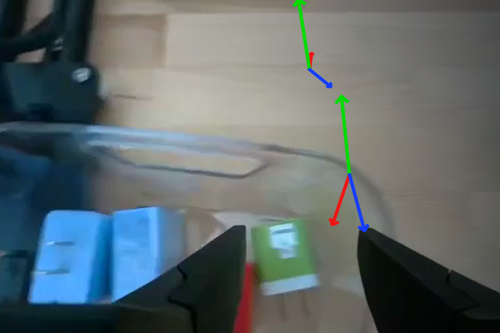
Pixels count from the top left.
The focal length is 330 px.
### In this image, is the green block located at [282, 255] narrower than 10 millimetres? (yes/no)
no

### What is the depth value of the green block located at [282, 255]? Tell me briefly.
Close to 179 millimetres.

